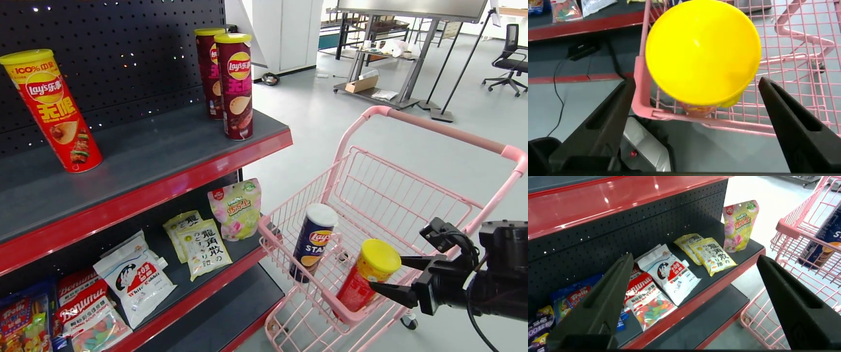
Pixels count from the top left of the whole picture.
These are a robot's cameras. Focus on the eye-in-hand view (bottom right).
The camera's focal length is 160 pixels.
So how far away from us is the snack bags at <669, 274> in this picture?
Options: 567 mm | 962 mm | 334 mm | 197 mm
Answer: 567 mm
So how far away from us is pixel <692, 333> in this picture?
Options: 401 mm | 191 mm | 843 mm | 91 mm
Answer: 843 mm
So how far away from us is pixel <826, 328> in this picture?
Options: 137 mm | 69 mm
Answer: 69 mm
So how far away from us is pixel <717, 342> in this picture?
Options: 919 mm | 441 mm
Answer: 919 mm
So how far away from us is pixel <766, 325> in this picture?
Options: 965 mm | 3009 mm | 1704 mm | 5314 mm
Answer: 965 mm
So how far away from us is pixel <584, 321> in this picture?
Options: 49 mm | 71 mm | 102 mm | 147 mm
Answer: 71 mm
